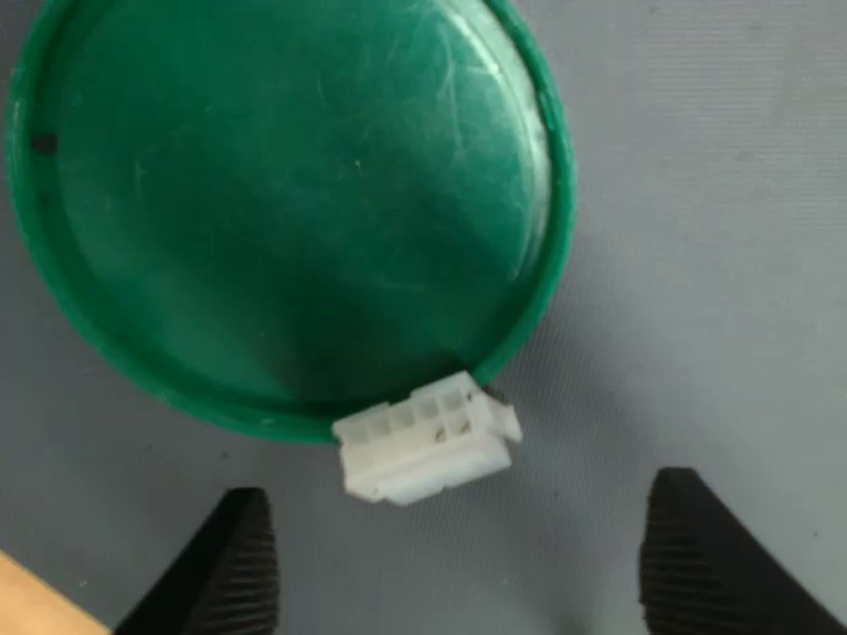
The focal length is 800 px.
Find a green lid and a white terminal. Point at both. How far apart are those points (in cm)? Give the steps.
Green lid: at (285, 199), depth ~ 12.6 cm
White terminal: at (424, 441), depth ~ 12.7 cm
Offset in the image plane ~ 4.4 cm
Depth offset = 12.7 - 12.6 = 0.1 cm
Straight-line distance = sqrt(offset in the image plane**2 + depth offset**2) = sqrt(4.4**2 + 0.1**2) = 4.4 cm
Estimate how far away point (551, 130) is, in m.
0.121
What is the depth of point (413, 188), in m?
0.125
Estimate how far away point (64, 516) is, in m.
0.160
